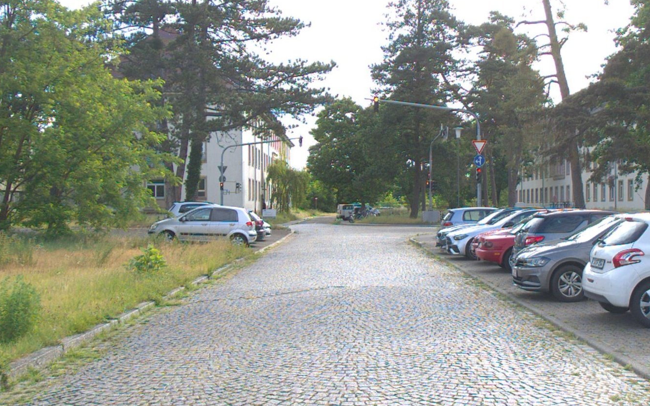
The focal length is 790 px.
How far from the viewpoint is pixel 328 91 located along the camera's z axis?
4746 cm

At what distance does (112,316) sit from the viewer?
10.9 m

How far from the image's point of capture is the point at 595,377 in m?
7.13

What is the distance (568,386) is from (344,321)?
13.6 feet

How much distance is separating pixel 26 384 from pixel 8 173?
19.9m

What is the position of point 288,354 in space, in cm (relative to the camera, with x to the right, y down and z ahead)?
(-38, 150, 820)

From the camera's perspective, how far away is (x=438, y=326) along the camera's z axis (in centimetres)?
1011

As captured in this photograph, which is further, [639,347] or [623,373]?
[639,347]

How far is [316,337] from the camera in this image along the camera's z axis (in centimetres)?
912

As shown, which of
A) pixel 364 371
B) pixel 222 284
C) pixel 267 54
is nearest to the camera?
pixel 364 371

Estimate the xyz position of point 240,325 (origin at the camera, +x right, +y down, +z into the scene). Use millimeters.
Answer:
(-1113, 1535, 10452)

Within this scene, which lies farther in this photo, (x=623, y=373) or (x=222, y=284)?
(x=222, y=284)

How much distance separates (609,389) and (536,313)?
5.29 m

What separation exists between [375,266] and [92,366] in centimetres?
1242

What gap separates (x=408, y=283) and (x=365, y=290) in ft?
6.42

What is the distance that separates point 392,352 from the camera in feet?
27.0

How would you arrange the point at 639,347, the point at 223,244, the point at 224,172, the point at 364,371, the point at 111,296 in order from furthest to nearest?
the point at 224,172 > the point at 223,244 > the point at 111,296 > the point at 639,347 > the point at 364,371

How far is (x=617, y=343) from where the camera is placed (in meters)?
9.03

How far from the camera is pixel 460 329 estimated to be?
9798mm

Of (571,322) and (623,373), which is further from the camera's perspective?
(571,322)

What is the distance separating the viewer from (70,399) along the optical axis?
660 centimetres

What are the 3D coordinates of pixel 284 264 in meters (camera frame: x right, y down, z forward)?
(-1.08, 1.57, 21.11)

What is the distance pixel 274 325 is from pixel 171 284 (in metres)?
4.79
